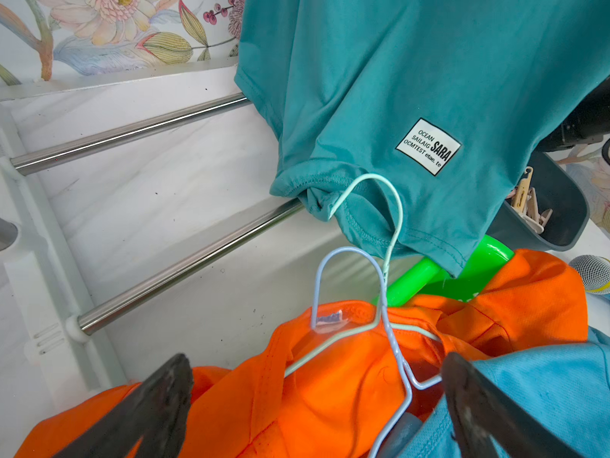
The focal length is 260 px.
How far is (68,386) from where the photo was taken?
0.183 m

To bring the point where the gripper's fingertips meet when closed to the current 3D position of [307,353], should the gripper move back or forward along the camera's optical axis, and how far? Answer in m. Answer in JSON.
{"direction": "forward", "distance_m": 0.062}

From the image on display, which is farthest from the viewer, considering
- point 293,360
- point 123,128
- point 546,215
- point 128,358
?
point 546,215

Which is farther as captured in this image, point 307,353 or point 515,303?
point 515,303

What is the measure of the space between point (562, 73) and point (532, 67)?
1.8 centimetres

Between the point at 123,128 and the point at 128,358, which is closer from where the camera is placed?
the point at 128,358

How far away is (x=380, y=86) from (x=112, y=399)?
0.283 metres

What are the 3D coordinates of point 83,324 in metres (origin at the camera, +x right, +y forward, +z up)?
(-0.164, 0.201, -0.066)

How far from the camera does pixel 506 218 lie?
327 millimetres

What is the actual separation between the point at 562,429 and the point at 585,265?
28.3 cm

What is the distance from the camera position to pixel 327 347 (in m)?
0.164

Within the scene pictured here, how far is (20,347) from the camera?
0.217 m

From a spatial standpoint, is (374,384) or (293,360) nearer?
(293,360)

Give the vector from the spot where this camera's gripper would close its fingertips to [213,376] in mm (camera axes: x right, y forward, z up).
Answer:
(-56, 52, -28)

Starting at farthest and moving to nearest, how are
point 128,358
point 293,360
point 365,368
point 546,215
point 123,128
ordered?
point 546,215, point 123,128, point 128,358, point 365,368, point 293,360

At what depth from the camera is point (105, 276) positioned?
0.251m

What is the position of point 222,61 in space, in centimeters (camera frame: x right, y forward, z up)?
(-13.5, 42.4, 25.8)

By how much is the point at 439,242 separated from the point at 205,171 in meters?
0.270

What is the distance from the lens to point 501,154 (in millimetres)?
205

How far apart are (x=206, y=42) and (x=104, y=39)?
0.432 feet

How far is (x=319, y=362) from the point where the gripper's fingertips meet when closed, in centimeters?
7.0

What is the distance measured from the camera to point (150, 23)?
35.2 centimetres

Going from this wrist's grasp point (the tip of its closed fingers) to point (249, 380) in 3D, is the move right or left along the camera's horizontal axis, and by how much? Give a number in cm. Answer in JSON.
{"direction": "left", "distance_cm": 3.4}

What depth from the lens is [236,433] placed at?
12.8cm

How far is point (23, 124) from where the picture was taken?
0.294 m

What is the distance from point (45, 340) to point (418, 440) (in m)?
0.264

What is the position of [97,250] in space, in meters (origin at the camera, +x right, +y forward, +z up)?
(-0.199, 0.258, -0.019)
